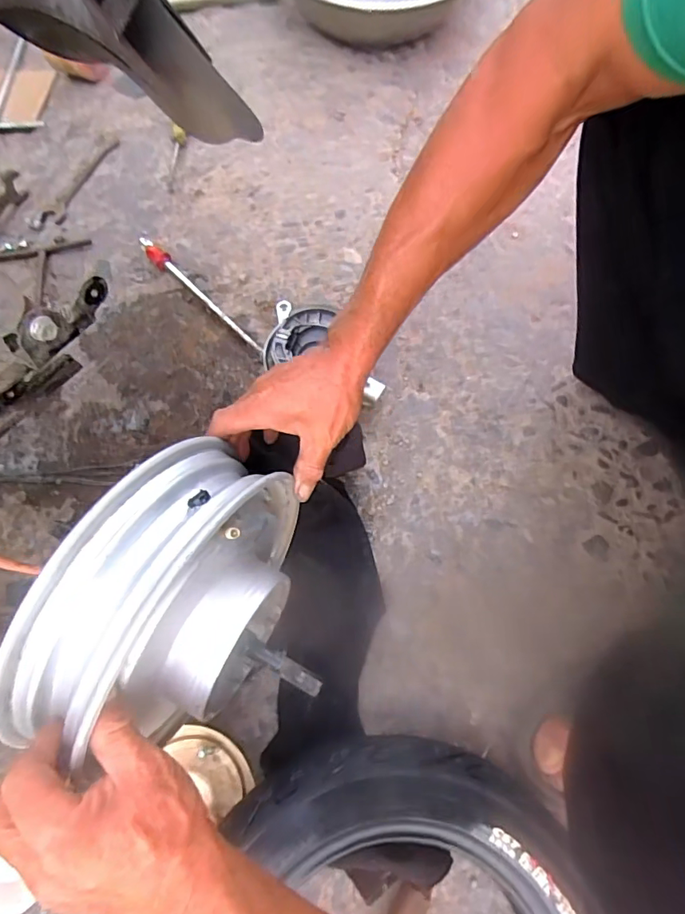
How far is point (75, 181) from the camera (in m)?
0.773
